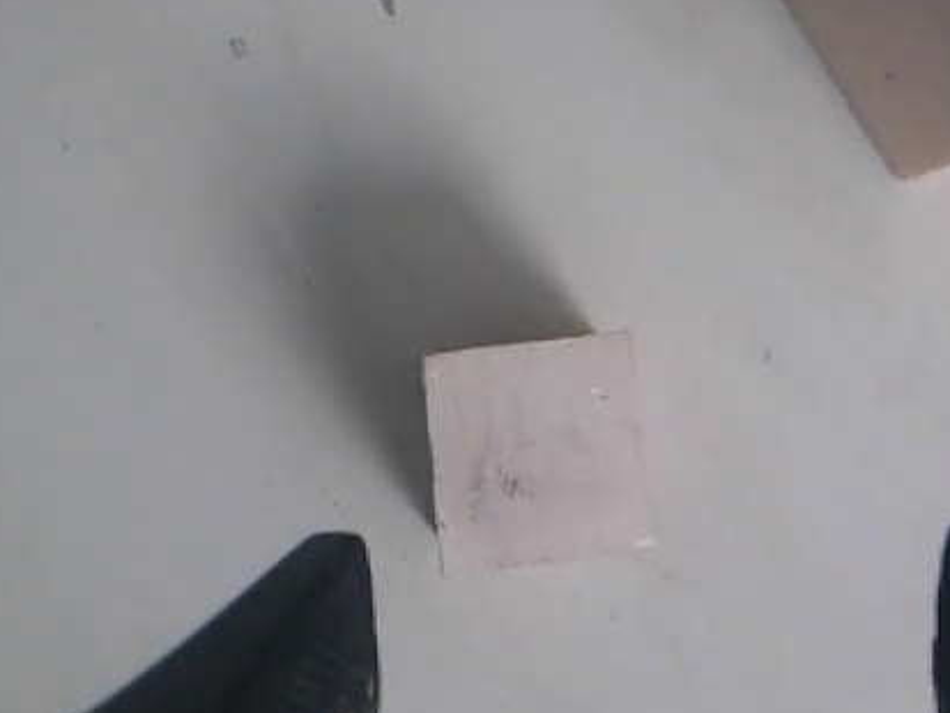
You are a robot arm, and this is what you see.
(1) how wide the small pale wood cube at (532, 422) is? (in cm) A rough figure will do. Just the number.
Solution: 4
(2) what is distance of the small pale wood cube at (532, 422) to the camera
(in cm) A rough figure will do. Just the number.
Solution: 20
